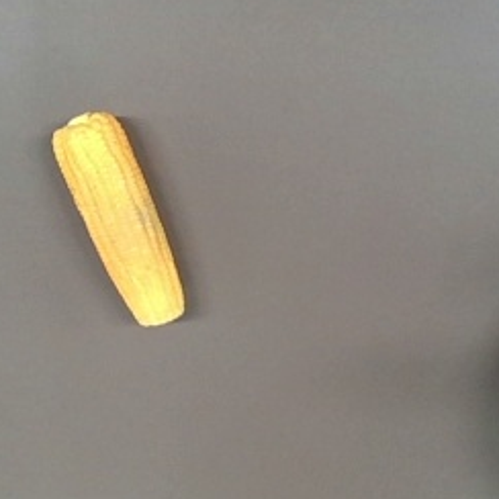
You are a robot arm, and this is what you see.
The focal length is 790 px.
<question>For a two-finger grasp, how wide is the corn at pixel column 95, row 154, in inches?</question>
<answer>Around 1.8in, I'd say.</answer>
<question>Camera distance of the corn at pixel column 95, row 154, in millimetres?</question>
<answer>528mm.</answer>
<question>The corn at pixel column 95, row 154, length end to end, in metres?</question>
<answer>That's around 0.154m.</answer>
